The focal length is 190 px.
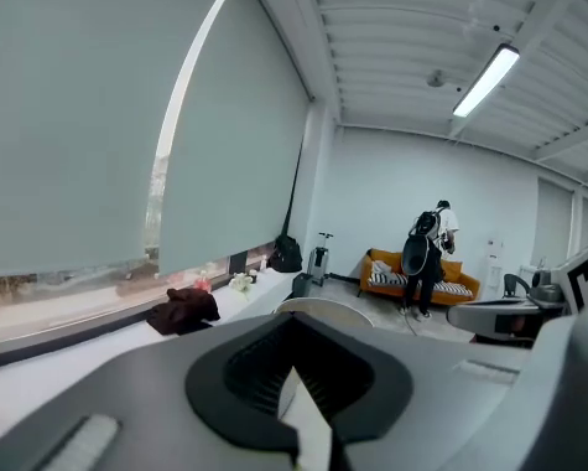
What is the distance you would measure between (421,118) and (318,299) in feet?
10.395

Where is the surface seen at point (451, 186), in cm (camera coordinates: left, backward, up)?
(-262.6, -251.2, 76.9)

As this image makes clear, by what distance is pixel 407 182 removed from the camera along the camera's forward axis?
8.963 feet

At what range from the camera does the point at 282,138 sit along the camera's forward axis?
1637 millimetres

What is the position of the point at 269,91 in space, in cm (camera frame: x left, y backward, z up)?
(19.1, -120.6, 112.2)

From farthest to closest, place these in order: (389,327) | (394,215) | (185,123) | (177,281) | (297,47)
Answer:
1. (394,215)
2. (389,327)
3. (297,47)
4. (177,281)
5. (185,123)

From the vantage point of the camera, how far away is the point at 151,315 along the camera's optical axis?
74.5cm

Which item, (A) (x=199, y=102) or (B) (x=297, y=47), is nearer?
(A) (x=199, y=102)

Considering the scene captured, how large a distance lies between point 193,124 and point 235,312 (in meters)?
1.049

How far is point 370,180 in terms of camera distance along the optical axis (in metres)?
2.898

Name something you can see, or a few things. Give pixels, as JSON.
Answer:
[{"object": "person", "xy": [426, 255]}]

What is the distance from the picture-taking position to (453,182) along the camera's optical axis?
2.493m

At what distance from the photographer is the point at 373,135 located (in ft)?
9.245

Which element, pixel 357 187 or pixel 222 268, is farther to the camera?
pixel 357 187

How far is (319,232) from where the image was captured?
10.158 ft

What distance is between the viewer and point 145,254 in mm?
652

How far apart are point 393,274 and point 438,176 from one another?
182.8cm

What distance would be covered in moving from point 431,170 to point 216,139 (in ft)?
10.716
